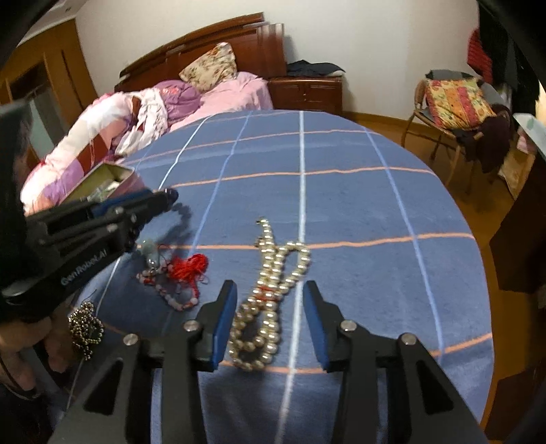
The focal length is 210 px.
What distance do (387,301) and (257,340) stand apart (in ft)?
0.278

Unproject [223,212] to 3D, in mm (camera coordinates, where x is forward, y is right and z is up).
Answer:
(195, -41, 20)

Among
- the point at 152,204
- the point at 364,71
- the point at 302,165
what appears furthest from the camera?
the point at 364,71

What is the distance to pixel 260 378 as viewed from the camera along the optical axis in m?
0.101

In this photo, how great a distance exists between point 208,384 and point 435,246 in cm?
18.8

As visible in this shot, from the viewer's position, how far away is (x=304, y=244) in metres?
0.156

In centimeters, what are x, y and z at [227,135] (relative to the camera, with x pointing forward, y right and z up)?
(29.3, -6.1, 15.0)

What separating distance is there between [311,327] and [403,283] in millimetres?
75

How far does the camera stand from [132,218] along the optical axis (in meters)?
0.123

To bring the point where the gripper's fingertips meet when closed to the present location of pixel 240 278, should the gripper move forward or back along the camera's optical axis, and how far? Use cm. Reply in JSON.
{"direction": "forward", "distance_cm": 2.0}

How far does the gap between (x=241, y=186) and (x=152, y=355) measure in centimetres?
17.9

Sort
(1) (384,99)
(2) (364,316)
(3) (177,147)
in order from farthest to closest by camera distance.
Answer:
(1) (384,99) → (3) (177,147) → (2) (364,316)

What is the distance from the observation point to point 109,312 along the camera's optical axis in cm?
14.0

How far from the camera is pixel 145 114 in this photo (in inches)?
30.51

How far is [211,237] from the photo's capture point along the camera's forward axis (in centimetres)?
17.8

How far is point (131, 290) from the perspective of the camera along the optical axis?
154 mm

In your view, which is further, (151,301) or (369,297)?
(151,301)

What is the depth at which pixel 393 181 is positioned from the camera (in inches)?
6.86

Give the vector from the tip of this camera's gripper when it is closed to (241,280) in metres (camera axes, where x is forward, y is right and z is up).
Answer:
(0.018, -0.019, 0.003)

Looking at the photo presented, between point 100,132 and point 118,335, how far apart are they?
955mm

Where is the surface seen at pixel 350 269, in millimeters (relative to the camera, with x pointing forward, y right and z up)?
(135, 58, -25)

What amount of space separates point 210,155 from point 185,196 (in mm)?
80

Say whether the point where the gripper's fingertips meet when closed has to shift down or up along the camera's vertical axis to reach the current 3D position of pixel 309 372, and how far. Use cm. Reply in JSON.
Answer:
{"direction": "down", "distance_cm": 4.2}

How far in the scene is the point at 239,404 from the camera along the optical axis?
3.59 inches

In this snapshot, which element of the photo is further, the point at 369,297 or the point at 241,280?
the point at 241,280

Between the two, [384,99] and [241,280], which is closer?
[241,280]

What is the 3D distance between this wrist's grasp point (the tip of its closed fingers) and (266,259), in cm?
2.7
